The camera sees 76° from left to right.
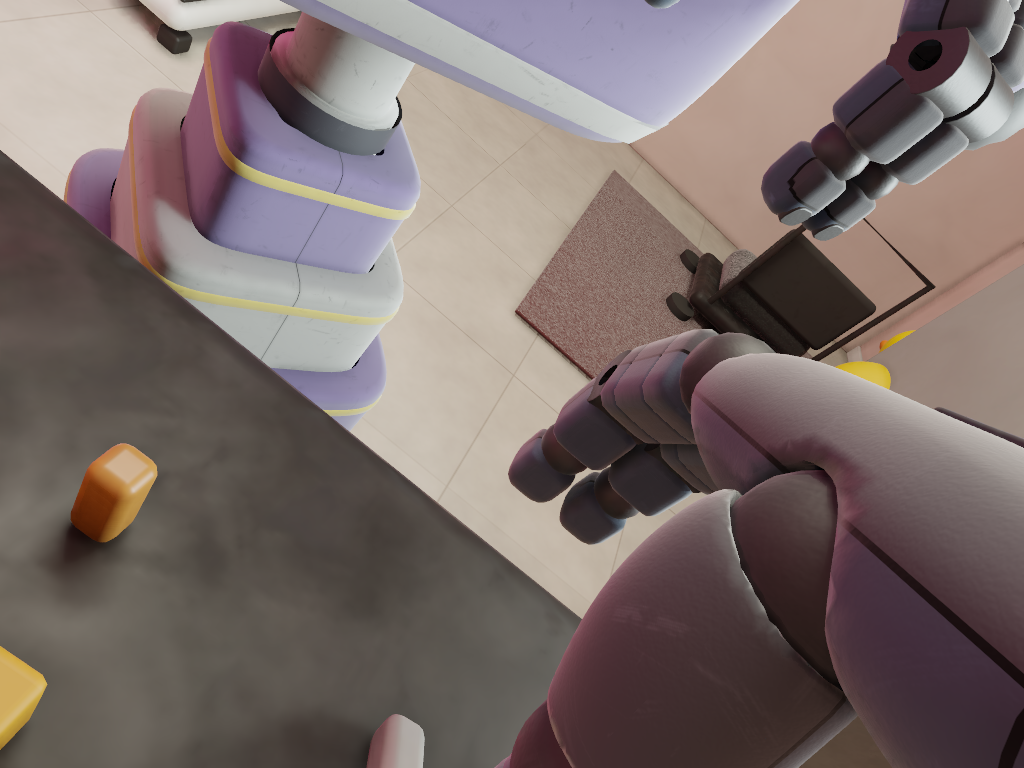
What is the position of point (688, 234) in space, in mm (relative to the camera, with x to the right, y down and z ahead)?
(855, -724, 3153)

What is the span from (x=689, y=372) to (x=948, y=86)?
9.2 cm

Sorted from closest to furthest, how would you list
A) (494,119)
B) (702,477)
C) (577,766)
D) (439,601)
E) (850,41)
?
(577,766)
(702,477)
(439,601)
(494,119)
(850,41)

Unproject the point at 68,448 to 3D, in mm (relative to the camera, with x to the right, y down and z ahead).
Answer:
(-135, 20, 198)

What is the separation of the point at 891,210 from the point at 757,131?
0.748m

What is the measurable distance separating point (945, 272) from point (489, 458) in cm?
285.0

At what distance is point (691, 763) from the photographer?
6.7 cm

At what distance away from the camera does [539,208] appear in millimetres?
2375

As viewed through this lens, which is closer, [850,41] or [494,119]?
[494,119]

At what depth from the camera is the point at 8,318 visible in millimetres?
209

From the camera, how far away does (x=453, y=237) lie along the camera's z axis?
194.1 centimetres

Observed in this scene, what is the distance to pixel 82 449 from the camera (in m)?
0.200

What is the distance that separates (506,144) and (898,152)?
8.233 feet

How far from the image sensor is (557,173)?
264.1 centimetres

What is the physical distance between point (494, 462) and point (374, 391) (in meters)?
0.761

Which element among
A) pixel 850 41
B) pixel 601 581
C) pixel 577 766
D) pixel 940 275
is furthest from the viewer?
pixel 940 275

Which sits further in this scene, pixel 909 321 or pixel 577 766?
pixel 909 321

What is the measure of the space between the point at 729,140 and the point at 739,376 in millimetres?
3475

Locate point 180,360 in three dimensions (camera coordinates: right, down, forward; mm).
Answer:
(-120, -9, 236)

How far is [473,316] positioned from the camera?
1785mm

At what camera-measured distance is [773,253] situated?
7.526 feet

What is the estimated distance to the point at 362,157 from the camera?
0.605 metres
